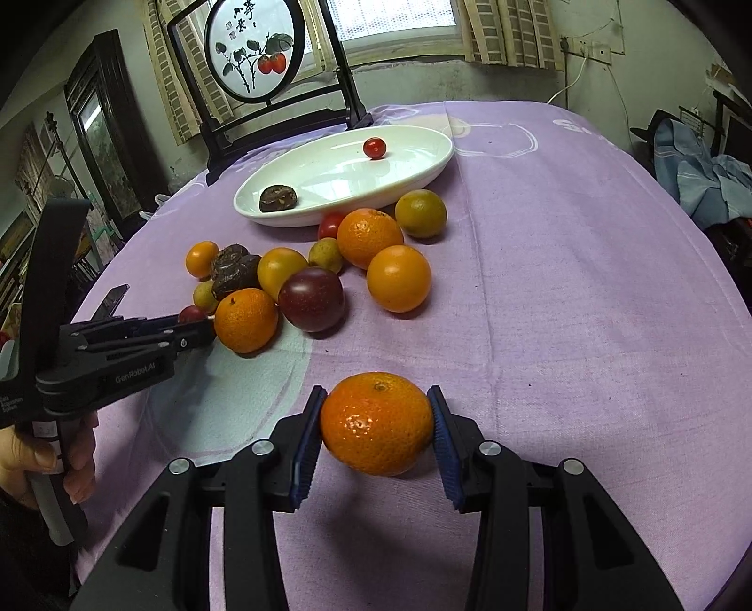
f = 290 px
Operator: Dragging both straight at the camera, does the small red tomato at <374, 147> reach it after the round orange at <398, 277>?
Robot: yes
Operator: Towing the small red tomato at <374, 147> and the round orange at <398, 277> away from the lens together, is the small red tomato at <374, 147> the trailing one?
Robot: no
